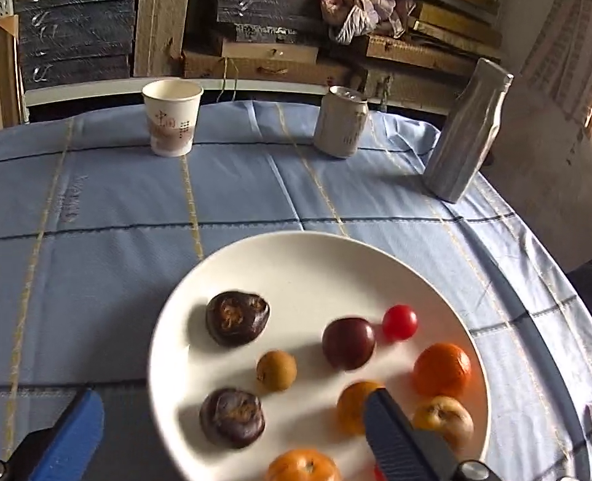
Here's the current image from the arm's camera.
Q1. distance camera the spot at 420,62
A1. around 129.0 cm

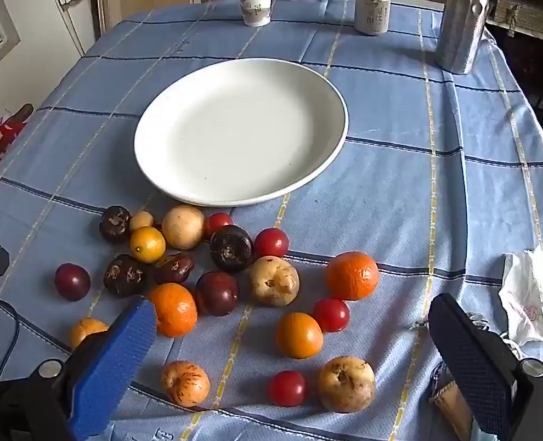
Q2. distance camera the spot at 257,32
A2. around 57.1 cm

